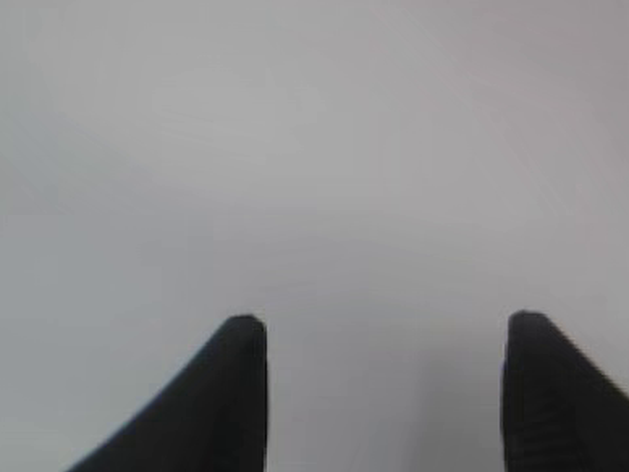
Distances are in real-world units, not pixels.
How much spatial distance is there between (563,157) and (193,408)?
239 mm

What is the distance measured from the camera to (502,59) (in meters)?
0.300

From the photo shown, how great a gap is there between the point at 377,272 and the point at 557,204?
7.4 centimetres

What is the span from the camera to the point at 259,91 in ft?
0.995

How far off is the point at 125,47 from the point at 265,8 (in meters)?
0.055

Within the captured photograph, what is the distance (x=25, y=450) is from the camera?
0.312 m

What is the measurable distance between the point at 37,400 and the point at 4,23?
0.464 ft

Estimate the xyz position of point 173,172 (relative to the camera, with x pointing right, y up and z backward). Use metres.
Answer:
(-0.053, 0.024, -0.306)

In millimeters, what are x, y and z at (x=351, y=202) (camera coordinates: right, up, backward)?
(14, 13, -304)

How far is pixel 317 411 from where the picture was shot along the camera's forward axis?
307 mm

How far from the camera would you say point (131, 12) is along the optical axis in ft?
0.996

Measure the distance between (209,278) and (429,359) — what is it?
0.291 ft

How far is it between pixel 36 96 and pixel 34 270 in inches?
2.58

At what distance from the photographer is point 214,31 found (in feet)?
0.993

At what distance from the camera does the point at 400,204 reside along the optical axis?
30.3 centimetres

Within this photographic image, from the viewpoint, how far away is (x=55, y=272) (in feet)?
1.013

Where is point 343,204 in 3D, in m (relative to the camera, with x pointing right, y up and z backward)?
(0.011, 0.012, -0.304)

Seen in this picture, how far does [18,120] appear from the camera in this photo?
307 mm
